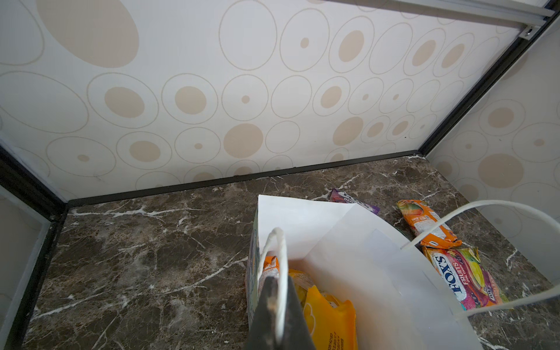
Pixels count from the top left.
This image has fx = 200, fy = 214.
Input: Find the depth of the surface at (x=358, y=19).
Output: 38.5 centimetres
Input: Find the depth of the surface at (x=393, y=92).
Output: 56.0 centimetres
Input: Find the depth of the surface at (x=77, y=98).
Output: 32.7 centimetres
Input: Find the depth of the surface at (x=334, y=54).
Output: 42.2 centimetres
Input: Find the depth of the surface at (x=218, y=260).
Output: 41.3 centimetres
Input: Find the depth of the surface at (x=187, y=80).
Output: 36.5 centimetres
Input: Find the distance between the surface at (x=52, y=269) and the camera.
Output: 35.7 centimetres
